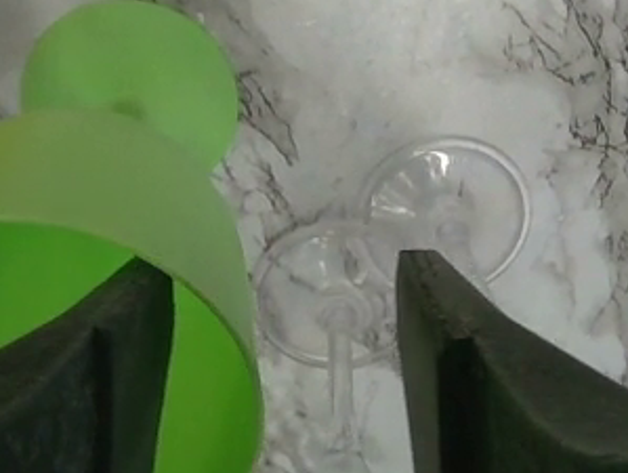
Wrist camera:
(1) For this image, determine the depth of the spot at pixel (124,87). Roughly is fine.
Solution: 28cm
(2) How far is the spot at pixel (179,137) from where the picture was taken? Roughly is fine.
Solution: 29cm
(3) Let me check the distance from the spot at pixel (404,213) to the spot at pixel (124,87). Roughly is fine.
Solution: 11cm
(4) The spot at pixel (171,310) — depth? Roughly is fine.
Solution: 14cm
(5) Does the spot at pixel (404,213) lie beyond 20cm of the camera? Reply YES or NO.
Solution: YES
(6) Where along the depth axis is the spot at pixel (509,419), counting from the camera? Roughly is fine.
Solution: 8cm
